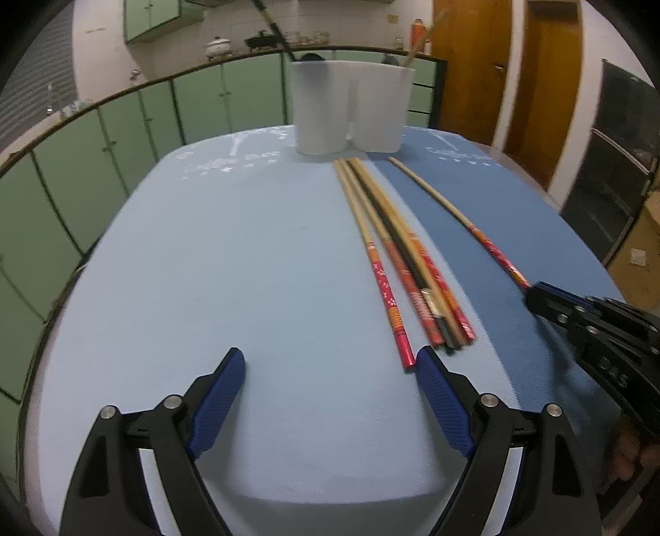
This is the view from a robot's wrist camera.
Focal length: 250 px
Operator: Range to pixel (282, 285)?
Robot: Looks like 15 cm.
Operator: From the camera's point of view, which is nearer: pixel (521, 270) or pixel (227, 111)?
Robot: Pixel (521, 270) is nearer the lens.
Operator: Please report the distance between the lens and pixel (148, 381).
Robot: About 10 cm from the camera.
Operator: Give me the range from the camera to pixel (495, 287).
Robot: About 15 cm from the camera.
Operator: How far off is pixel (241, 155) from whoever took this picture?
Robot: I'd estimate 29 cm.
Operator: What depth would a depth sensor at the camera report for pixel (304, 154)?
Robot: The camera is 29 cm from pixel (304, 154).
